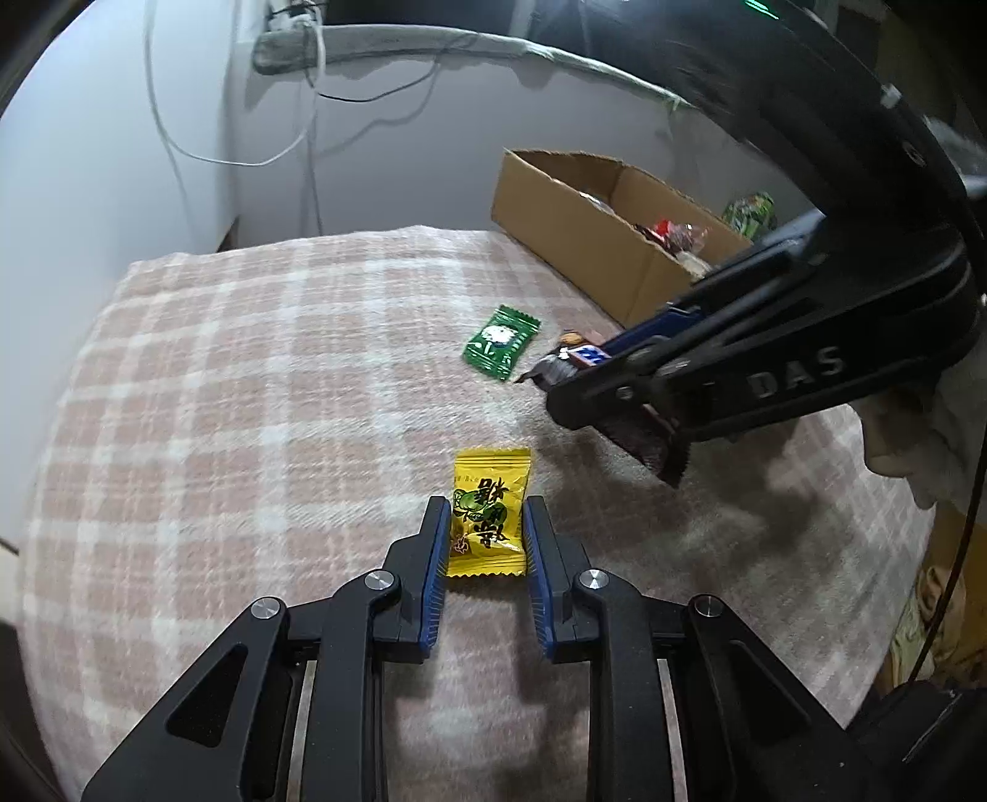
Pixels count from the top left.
The width of the green snack packet at (498, 343) is 2.3 centimetres.
In terms of distance to the camera, between the green snack packet at (498, 343) and the yellow candy packet at (491, 477) the larger belongs to the green snack packet.
Measured in 3D, the distance from the green snack packet at (498, 343) to the pink plaid cloth at (265, 413) is 11.5 centimetres.
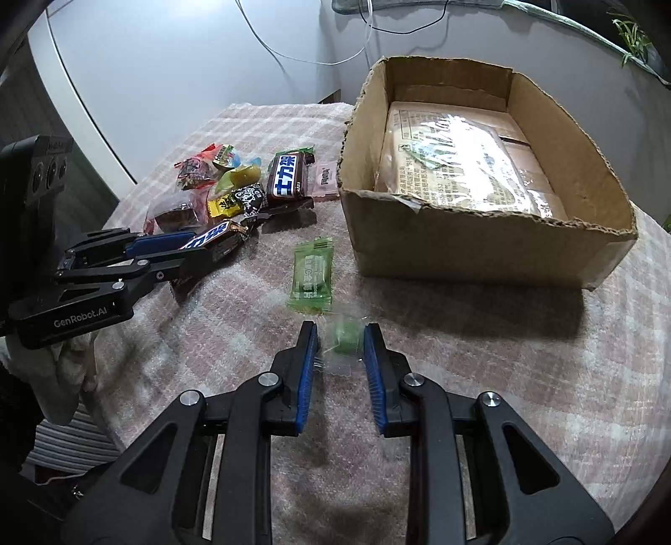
The width of the green packet at (313, 258) is 2.4 centimetres.
In terms of distance to the camera, between the green packet at (313, 258) and the cardboard box at (399, 237) the larger belongs to the green packet.
Measured in 3D, the distance from the green packet at (313, 258) to the cardboard box at (399, 237) is 6.6 centimetres.
